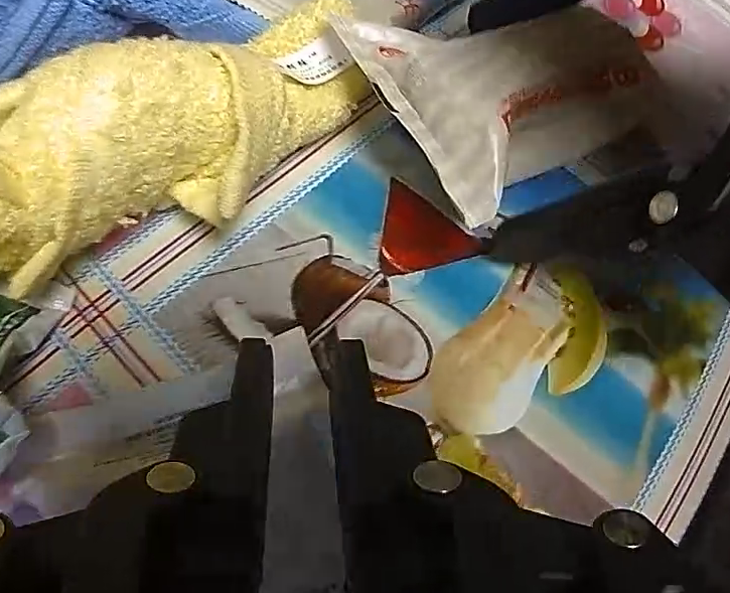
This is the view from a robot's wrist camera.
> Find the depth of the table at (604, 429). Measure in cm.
15.5 centimeters
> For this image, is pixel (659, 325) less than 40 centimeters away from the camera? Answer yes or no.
yes
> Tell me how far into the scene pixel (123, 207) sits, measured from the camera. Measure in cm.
13.8 centimeters
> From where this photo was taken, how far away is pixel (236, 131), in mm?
147 millimeters
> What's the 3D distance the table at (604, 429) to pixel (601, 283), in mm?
45 millimeters
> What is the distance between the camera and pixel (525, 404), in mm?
156 millimeters
